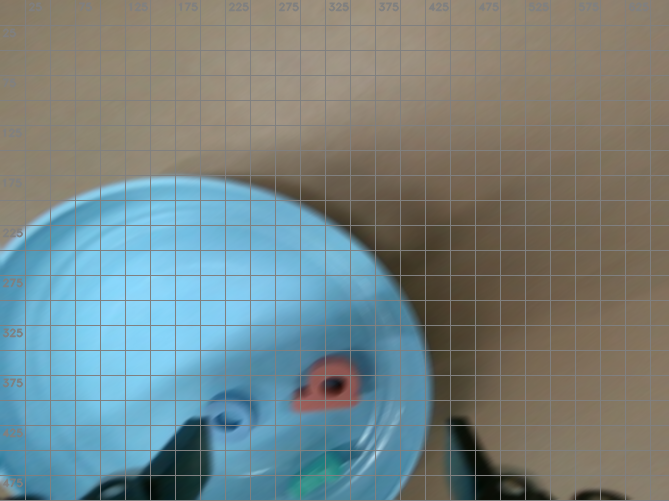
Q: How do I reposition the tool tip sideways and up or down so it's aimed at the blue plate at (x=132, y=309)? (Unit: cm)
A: Left 9.1cm; up 4.1cm
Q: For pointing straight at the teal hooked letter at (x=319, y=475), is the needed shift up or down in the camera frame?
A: Down
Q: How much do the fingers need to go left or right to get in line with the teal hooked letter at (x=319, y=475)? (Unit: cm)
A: Left 0.8cm
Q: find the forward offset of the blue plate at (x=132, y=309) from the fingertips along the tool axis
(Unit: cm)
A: 3.2cm
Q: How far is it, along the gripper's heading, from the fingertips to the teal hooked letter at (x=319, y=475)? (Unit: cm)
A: 4.4cm
